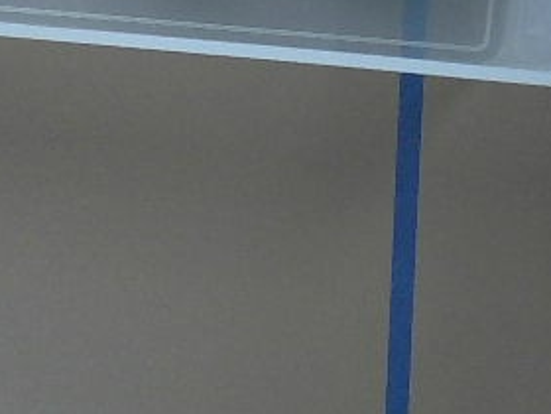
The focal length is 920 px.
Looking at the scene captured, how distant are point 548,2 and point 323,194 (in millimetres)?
121

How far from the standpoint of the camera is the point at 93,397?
1.347ft

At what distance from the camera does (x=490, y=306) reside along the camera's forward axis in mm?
402

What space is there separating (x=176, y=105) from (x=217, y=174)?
0.115 ft

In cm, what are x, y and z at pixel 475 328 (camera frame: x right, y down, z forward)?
(8.6, 5.2, 40.3)

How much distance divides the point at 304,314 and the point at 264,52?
0.147 meters

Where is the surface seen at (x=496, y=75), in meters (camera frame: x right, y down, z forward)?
(0.070, -0.042, 0.294)

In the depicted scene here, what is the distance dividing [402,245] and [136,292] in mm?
118

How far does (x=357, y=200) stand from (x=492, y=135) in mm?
64

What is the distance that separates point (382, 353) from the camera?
0.405 metres

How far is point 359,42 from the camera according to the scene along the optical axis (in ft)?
1.279

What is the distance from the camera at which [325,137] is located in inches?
15.56

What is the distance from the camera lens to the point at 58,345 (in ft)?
1.340

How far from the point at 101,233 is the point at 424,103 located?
0.151 meters

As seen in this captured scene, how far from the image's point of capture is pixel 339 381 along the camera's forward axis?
1.336 ft

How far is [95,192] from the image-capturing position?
0.400 metres

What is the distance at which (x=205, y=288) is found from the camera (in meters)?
0.404

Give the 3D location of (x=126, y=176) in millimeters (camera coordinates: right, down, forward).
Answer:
(-65, -13, 399)
